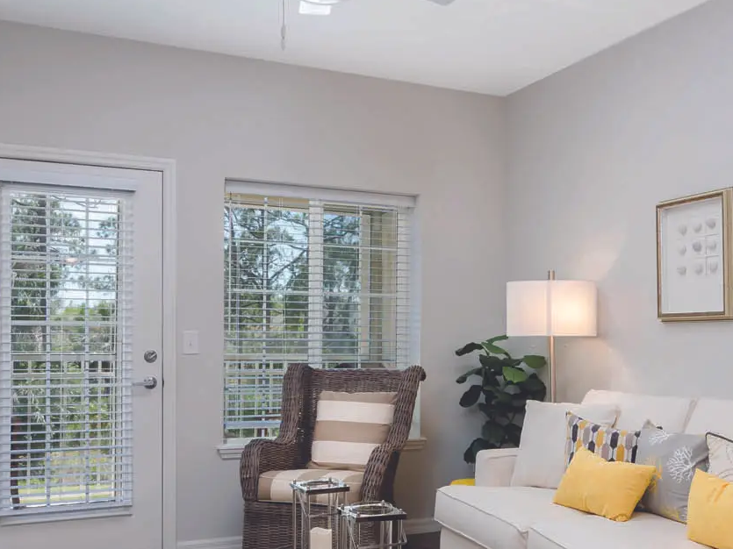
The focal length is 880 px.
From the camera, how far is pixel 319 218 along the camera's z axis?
5.21m

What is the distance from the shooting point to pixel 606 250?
4595 millimetres

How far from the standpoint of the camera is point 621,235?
4477mm

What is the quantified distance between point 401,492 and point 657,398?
1.91 metres

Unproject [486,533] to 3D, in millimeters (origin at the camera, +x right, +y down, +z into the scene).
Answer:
(490, 1050, 3470)

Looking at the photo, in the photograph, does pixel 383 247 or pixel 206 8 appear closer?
pixel 206 8

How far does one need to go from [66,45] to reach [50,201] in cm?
79

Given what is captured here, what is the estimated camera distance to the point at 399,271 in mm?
5401

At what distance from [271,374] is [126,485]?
3.16 feet

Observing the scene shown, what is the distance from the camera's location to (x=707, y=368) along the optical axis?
3.86m

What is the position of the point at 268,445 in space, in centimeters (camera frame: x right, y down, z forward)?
(-49, 88, 449)

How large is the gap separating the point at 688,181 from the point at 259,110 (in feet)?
7.78

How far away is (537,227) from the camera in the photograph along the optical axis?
523 cm

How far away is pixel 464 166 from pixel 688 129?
1.72 m

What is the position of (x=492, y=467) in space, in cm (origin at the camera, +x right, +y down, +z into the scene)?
(60, 92, 409)

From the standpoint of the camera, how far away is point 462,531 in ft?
12.2

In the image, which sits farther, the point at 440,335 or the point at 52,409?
the point at 440,335

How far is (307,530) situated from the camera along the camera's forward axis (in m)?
2.97

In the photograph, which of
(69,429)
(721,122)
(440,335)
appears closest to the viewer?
(721,122)

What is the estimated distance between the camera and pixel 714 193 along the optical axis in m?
3.84

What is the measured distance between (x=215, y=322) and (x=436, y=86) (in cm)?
198

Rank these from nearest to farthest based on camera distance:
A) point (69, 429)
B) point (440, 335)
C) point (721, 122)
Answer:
point (721, 122), point (69, 429), point (440, 335)

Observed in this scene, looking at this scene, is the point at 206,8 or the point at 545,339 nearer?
the point at 206,8
